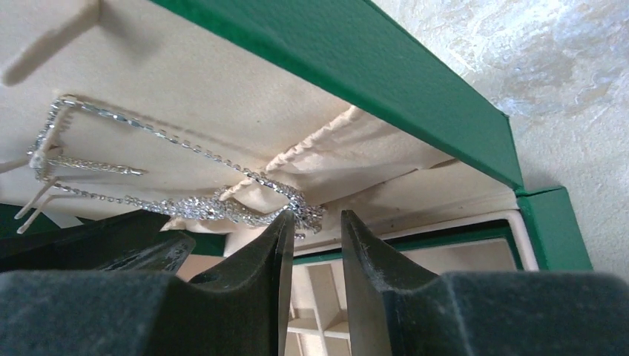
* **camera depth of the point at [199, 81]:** 0.083 m
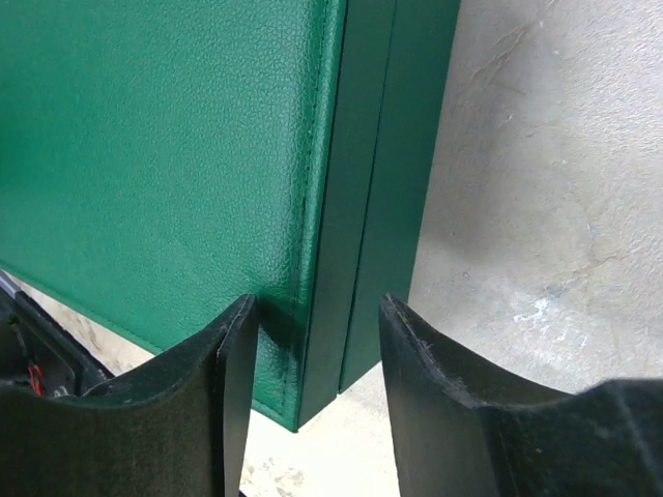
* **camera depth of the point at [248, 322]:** 0.120 m
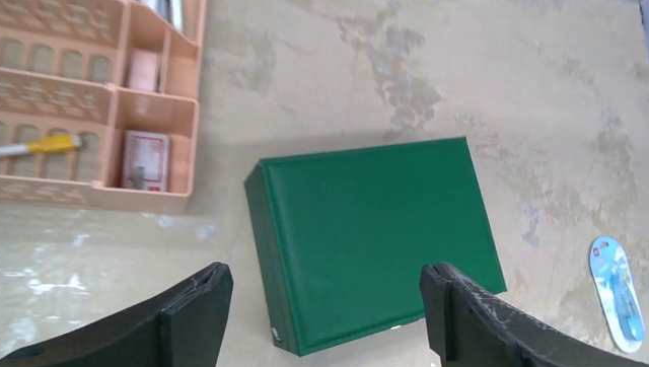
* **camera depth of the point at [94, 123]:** 0.426 m
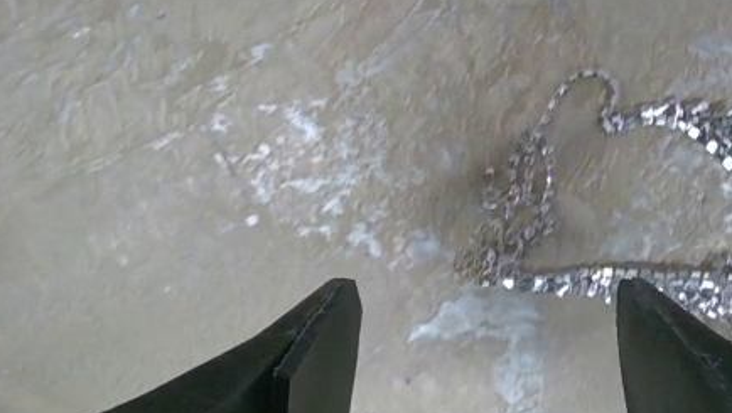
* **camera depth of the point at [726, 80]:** 0.154 m
